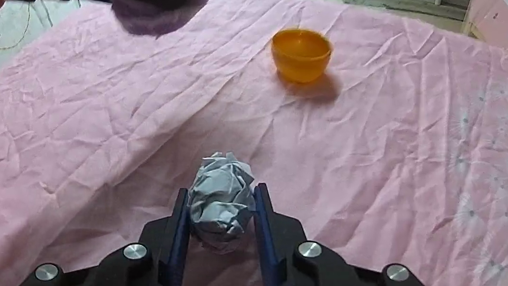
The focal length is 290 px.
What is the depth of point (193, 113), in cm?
17.9
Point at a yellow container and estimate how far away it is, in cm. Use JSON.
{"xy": [294, 61], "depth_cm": 17.5}
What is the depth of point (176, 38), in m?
0.24
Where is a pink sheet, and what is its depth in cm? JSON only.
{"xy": [392, 159], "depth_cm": 14.0}
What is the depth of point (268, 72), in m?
0.20
